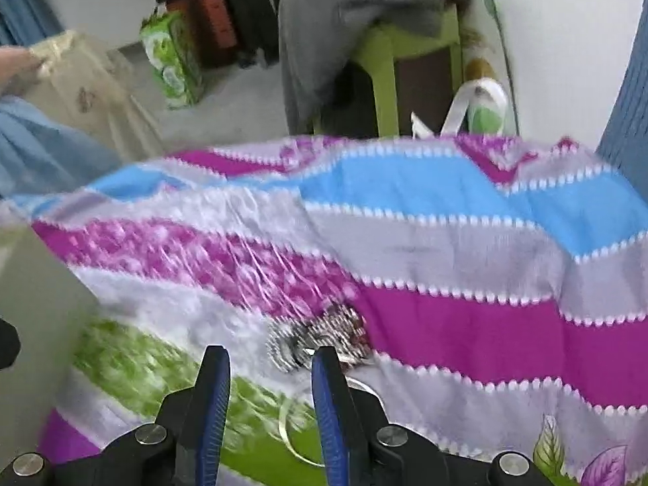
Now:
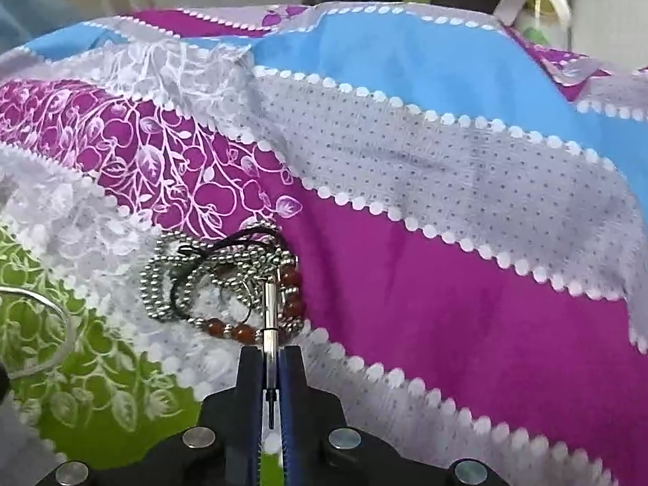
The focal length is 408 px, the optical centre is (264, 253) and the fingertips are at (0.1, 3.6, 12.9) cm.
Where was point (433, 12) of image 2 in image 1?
[412, 146]
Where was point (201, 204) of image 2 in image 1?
[292, 298]
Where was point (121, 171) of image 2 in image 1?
[229, 283]
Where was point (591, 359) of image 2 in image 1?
[541, 336]
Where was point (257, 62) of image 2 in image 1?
[304, 200]
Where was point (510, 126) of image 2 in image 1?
[469, 217]
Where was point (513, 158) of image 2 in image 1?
[474, 235]
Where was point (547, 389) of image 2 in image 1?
[519, 358]
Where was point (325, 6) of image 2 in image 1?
[335, 146]
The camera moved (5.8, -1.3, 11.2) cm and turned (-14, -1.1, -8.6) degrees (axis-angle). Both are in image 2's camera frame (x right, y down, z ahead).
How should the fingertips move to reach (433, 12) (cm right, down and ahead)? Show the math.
Same point in image 1: (412, 146)
Lens distortion: too large to triangulate
Depth ~ 18.4 cm
Right of the camera ~ 9.4 cm
Down from the camera ~ -13.4 cm
From the fingertips = (right, down, depth) - fingertips = (9.4, -13.4, 18.4) - (0.1, 3.6, 12.9) = (9.3, -17.0, 5.5) cm
Would closing now pinch that exact spot? no
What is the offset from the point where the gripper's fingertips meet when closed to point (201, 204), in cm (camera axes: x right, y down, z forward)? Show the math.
Same point in image 1: (292, 298)
Lens distortion: small
Corrected for the turn = (292, 298) rotated by (14, 1.1, 8.6) degrees = (300, 202)
Shift in x = 300 - 201 = 99 px
Pixels from centre = 300 - 264 = 36 px
Depth = (focal length * move right - pixels from centre * move ahead) / shift = (408 * 5.8 - 36 * 11.2) / 99 = (2366.4 - 403.2) / 99 = 1963.2 / 99 = 19.8 cm
Right of the camera = (x - centre x) * depth / focal length = (201 - 264) * 19.8 / 408 = -3.1 cm
Down from the camera = (y - centre y) * depth / focal length = (204 - 253) * 19.8 / 408 = -2.4 cm
From the fingertips = (right, down, depth) - fingertips = (-3.1, -2.4, 19.8) - (0.1, 3.6, 12.9) = (-3.2, -6.0, 6.9) cm
Would closing now pinch that exact spot? no
